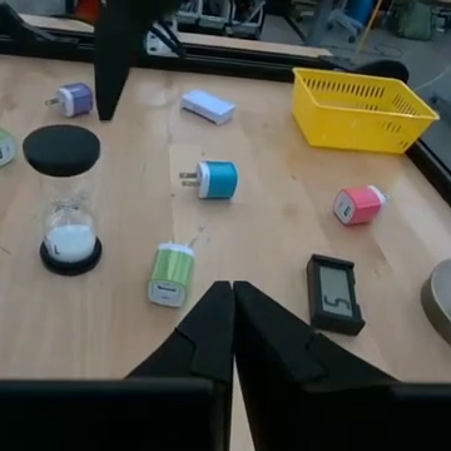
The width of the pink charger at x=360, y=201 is 0.031 m.
